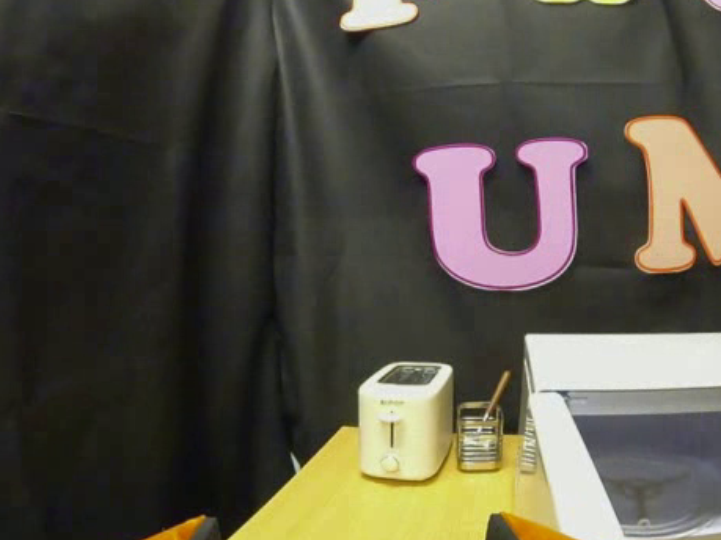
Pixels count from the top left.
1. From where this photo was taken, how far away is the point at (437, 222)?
Estimated at 35.7 inches.
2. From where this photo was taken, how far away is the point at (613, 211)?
Estimated at 31.1 inches.
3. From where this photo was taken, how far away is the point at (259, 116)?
Estimated at 37.0 inches.
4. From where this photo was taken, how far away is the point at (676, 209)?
Estimated at 29.2 inches.
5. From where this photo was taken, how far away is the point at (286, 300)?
Estimated at 38.5 inches.
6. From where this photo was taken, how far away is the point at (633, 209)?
Estimated at 30.6 inches.
